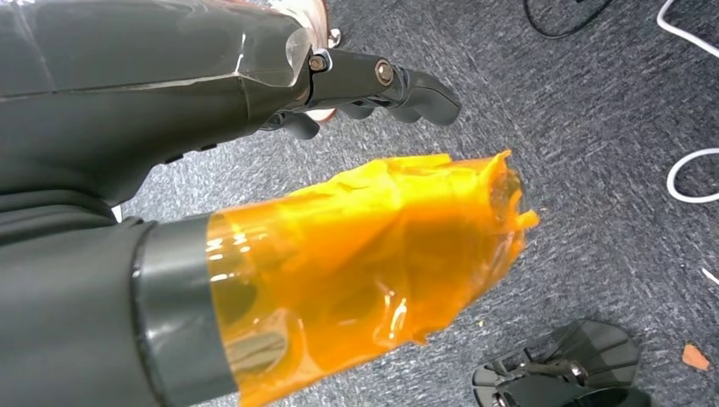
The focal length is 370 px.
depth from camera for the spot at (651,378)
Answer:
approx. 460 mm
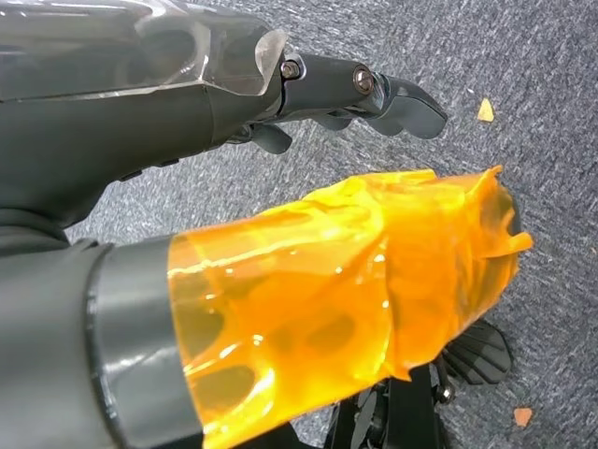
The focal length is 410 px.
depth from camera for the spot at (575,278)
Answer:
approx. 489 mm
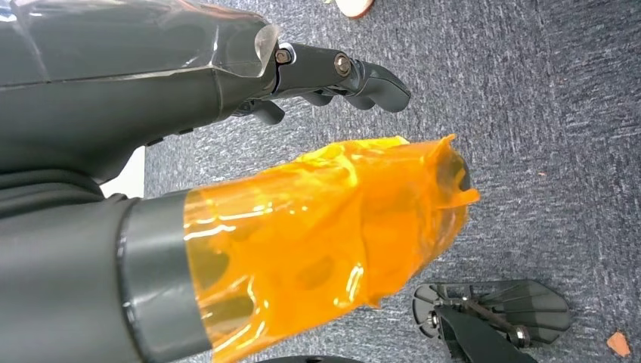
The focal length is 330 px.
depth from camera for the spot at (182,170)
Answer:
approx. 1049 mm
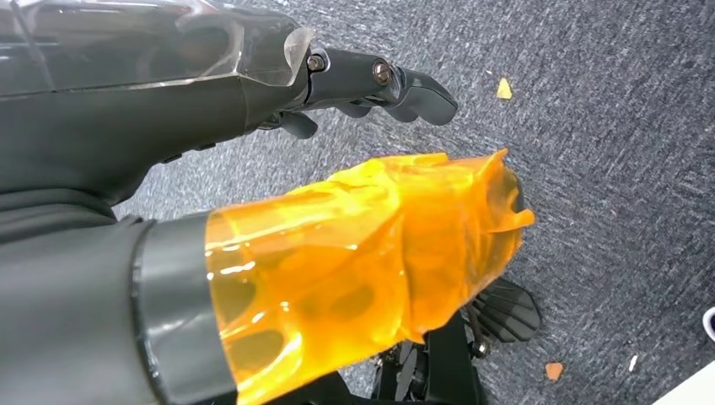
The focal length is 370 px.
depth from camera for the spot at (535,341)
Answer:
approx. 550 mm
